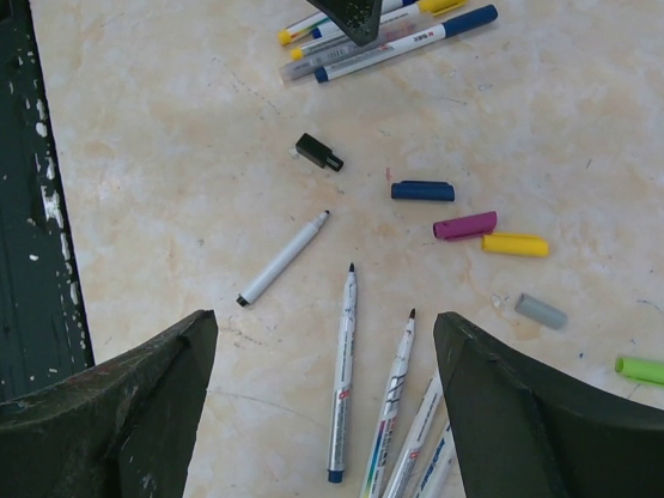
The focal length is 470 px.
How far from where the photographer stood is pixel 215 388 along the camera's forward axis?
0.982 feet

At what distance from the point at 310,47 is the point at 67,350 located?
26.6 cm

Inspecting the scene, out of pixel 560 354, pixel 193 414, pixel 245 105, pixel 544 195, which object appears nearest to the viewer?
pixel 193 414

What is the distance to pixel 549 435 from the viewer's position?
7.2cm

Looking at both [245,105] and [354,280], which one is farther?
[245,105]

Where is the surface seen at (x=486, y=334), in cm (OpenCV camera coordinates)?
(4.0, 2.2, 12.0)

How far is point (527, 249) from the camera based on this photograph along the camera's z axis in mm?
303

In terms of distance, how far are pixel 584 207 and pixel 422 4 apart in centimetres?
18.7

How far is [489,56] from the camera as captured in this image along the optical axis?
0.34 metres

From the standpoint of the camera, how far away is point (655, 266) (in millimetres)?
308

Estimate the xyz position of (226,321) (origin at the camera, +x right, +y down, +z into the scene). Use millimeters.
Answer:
(-69, 48, 309)

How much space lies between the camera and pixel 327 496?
0.28 metres

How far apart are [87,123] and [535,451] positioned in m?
0.36

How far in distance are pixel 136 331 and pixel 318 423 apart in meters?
0.13

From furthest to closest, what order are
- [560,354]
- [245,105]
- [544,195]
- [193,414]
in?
[245,105], [544,195], [560,354], [193,414]

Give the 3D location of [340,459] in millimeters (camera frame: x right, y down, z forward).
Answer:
(5, 127, 279)

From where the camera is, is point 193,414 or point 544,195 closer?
point 193,414

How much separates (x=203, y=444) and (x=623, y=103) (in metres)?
0.37

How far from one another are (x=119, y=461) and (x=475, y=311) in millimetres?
259

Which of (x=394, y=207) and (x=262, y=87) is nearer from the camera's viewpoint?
(x=394, y=207)

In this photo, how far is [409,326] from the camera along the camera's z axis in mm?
297

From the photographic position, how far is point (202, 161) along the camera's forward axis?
13.14 inches

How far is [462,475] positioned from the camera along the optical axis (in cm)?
12.0
